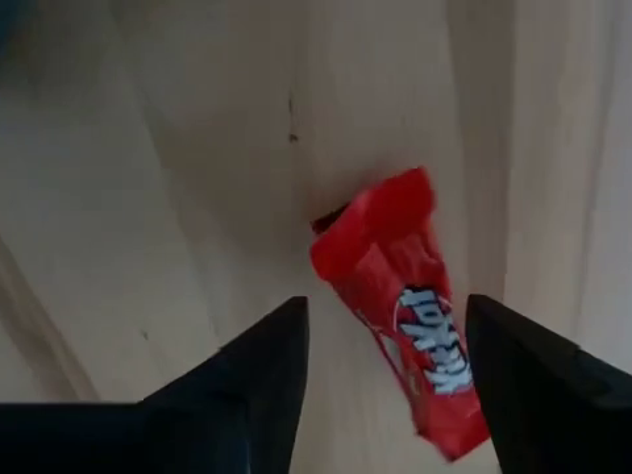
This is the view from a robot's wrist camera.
For this image, determine the depth of the shiny red wrapped candy @ (406,306). No need to be exact. Answer in a sentence.
By my estimate, the shiny red wrapped candy @ (406,306) is 11 cm from the camera.
How far does the camera sit from the spot at (302,353)? No need to be exact. Answer in a sentence.
The spot at (302,353) is at a depth of 9 cm.
What's the depth to the spot at (94,144)? No need to be exact. Answer in a sentence.
The spot at (94,144) is at a depth of 10 cm.
Give me the depth of the spot at (195,220). No need to be exact. Answer in a sentence.
The photo places the spot at (195,220) at a depth of 11 cm.
How far is the spot at (108,200) from where the picture was taken? No need to be exact. Answer in a sentence.
Measured from the camera, the spot at (108,200) is 11 cm away.
Which is closer to where the photo was taken from, the spot at (258,84) or the spot at (573,354)? Answer in a sentence.
For the spot at (258,84) versus the spot at (573,354), closer to the camera is the spot at (573,354).
What depth would a depth sensor at the camera report for the spot at (572,170)? No need to be exact. Answer in a sentence.
The photo places the spot at (572,170) at a depth of 12 cm.
